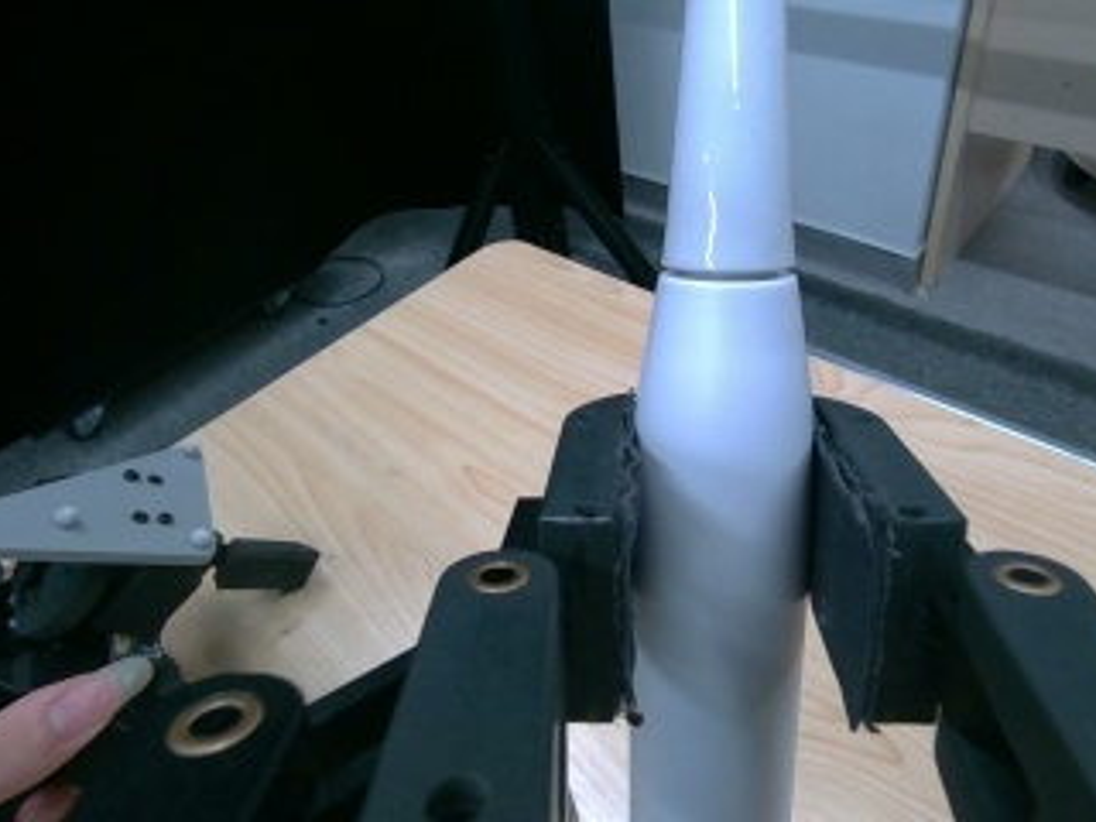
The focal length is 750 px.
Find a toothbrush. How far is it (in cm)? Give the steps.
Pixel: (720, 426)
Edge pixels: (635, 409), (813, 412)
Span in pixels = √((813 - 635)² + (412 - 409)²) = 178 px
Real span ≈ 2.2 cm
Distance from the camera = focal length · real span / span in pixels = 750 · 2.2 / 178 = 9.3 cm
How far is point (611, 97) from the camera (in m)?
1.567
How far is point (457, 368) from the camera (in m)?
0.465
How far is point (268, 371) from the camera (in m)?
1.421
